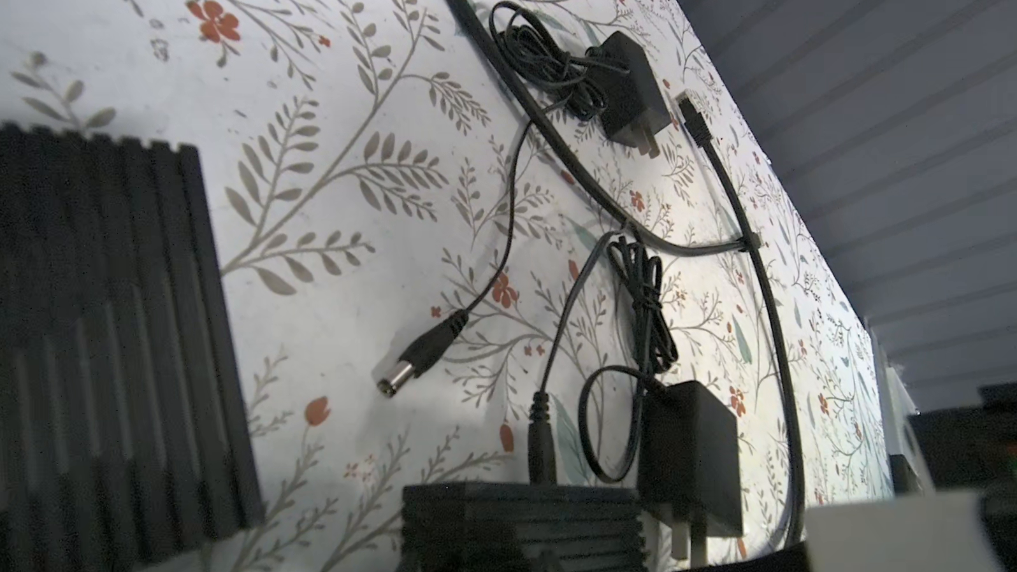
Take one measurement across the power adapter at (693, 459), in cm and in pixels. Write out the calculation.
Real size ≈ 4.4 cm
Edges: (638, 463), (738, 457)
Apparent size = sqrt((738 - 638)^2 + (463 - 457)^2) = 100 px
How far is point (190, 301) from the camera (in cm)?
7.2
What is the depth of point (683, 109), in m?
0.351
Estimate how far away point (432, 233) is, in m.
0.147
